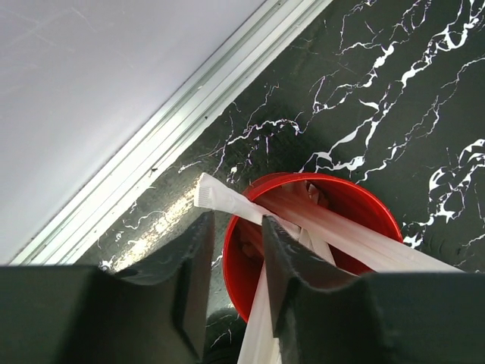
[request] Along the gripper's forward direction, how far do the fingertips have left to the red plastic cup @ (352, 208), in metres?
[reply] approx. 0.049 metres
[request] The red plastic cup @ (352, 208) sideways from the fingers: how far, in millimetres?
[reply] right 84 millimetres
